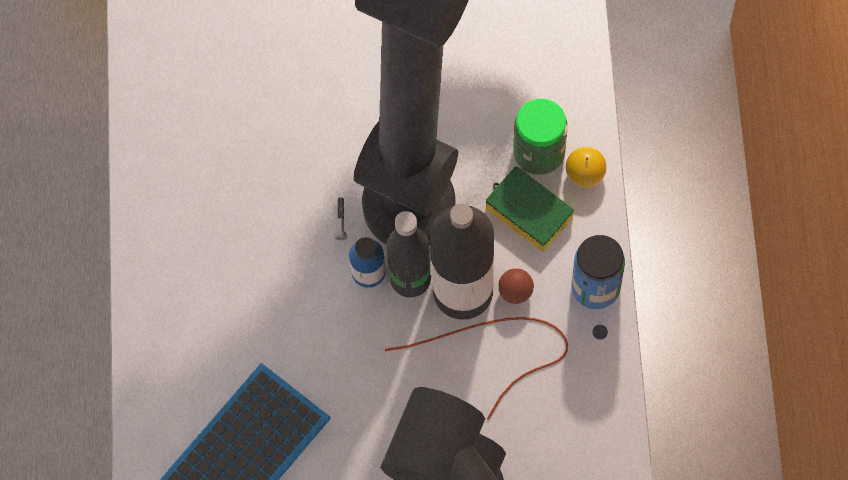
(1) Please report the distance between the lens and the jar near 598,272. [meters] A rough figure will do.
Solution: Its depth is about 3.2 m.
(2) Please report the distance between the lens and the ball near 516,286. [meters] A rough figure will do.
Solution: Its depth is about 3.3 m.
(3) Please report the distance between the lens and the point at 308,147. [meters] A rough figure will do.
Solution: Its depth is about 3.4 m.
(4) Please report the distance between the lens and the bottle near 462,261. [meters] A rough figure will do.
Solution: Its depth is about 3.1 m.
